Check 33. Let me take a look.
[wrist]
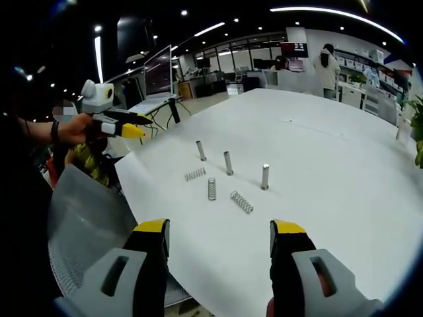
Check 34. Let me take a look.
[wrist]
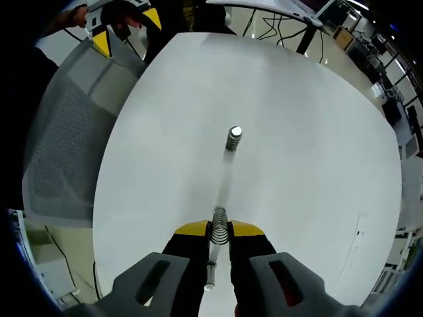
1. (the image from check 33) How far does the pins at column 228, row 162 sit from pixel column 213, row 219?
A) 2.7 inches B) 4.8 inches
B) 4.8 inches
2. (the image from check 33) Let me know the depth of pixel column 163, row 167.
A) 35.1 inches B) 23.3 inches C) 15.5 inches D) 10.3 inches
C) 15.5 inches
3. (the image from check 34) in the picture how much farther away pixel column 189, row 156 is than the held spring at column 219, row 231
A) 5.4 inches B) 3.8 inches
B) 3.8 inches
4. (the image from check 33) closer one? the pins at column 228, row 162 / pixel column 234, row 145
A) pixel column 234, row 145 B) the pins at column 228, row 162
B) the pins at column 228, row 162
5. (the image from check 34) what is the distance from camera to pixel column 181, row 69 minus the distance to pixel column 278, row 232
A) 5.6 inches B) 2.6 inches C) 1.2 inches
B) 2.6 inches
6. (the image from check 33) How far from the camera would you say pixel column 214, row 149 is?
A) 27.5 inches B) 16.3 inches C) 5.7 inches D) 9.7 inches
B) 16.3 inches
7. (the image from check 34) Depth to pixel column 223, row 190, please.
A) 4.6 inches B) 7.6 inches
B) 7.6 inches
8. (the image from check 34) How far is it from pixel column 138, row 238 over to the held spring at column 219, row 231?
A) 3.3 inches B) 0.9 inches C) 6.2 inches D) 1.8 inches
C) 6.2 inches
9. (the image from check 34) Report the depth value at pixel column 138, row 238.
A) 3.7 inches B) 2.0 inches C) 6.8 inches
C) 6.8 inches
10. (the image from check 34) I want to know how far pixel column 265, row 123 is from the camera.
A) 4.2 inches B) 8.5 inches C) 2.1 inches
B) 8.5 inches
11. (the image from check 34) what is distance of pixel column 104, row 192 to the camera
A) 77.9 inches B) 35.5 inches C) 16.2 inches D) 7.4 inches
D) 7.4 inches
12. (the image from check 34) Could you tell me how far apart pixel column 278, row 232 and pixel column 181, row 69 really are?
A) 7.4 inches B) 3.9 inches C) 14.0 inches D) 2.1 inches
C) 14.0 inches
